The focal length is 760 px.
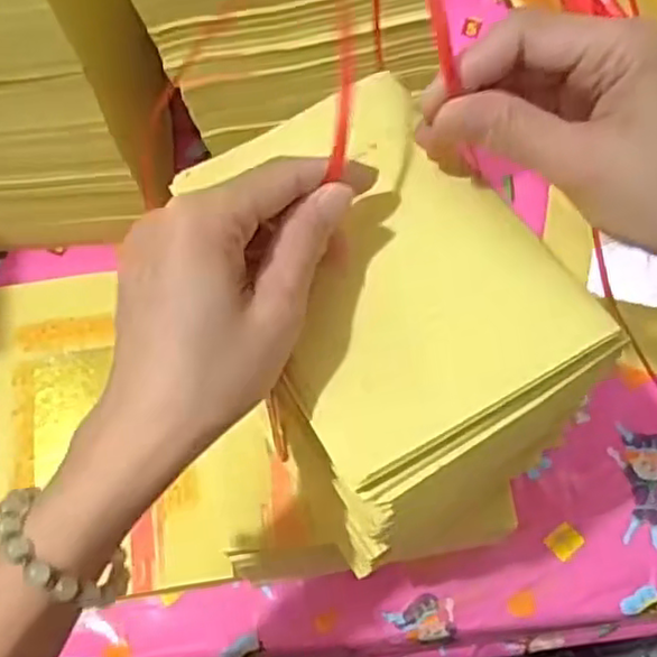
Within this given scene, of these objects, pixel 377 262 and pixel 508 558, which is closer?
pixel 377 262

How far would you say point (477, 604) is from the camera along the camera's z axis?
466 mm

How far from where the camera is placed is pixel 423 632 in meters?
0.46

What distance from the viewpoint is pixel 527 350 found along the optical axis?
29.1cm

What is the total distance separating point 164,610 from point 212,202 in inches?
12.52

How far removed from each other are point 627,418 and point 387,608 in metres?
0.20

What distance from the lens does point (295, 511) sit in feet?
1.36

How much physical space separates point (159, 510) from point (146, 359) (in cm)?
25.1

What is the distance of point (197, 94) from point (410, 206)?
0.20m

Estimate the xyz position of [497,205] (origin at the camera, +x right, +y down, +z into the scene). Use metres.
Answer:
(0.071, -0.052, 0.319)

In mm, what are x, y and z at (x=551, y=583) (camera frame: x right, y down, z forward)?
(138, 158, 469)

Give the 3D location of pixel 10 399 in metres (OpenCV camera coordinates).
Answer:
(-0.219, 0.049, 0.517)

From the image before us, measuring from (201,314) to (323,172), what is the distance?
0.07 meters

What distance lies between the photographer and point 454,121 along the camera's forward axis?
0.28 meters

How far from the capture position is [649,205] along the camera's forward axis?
0.27 m

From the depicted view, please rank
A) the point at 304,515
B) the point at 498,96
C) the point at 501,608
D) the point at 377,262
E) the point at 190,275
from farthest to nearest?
the point at 501,608 → the point at 304,515 → the point at 377,262 → the point at 498,96 → the point at 190,275

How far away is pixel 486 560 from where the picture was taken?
1.570 ft

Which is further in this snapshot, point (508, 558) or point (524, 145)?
point (508, 558)

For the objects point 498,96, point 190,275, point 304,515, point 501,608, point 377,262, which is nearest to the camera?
point 190,275

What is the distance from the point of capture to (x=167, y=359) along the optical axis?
0.25m

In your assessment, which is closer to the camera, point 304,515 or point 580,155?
point 580,155

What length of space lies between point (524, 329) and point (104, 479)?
164 millimetres

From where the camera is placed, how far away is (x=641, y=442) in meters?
0.51
